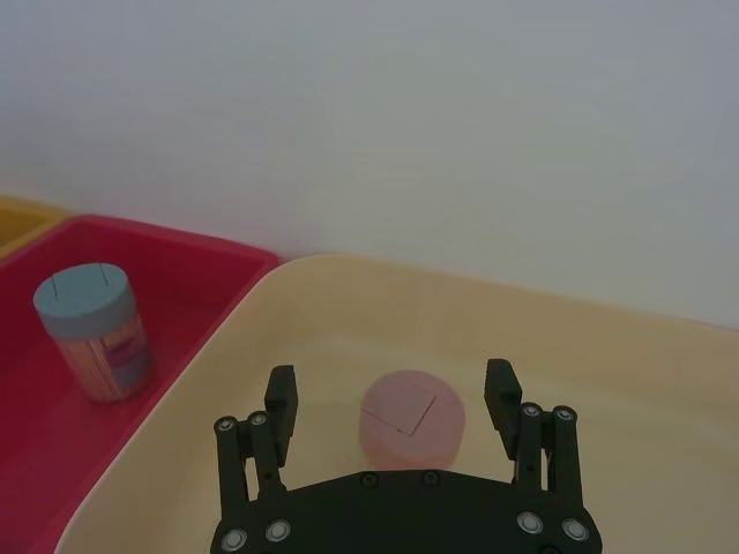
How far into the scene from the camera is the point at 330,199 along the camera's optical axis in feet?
0.966

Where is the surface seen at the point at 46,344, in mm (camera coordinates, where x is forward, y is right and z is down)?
(331, -239, 50)

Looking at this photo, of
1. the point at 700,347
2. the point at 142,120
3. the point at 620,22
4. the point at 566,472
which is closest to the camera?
the point at 566,472

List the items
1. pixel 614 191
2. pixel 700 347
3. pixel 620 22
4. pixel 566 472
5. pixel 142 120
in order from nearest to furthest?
1. pixel 566 472
2. pixel 620 22
3. pixel 614 191
4. pixel 700 347
5. pixel 142 120

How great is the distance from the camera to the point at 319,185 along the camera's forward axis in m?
0.291

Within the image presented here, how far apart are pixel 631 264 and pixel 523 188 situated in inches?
2.90

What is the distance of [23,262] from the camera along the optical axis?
1.023 feet

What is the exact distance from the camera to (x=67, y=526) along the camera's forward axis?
164 mm

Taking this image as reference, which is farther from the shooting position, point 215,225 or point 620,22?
point 215,225

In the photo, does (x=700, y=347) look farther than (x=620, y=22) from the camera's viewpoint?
Yes

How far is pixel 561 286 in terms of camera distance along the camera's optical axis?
0.272m

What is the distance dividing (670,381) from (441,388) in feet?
0.542

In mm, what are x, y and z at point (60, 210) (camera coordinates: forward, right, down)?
(360, -249, -53)

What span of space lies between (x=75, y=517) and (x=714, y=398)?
13.15 inches

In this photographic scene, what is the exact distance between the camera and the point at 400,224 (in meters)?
0.287

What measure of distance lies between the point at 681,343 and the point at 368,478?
235mm

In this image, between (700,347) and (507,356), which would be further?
(507,356)

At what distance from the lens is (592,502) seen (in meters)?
0.250

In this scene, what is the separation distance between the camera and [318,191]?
29.4 centimetres

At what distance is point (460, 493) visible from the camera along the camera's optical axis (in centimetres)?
10.4

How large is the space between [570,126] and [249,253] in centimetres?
21.9

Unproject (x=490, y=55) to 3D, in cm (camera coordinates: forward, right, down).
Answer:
(21.2, 5.6, -10.4)

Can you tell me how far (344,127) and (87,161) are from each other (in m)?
0.219
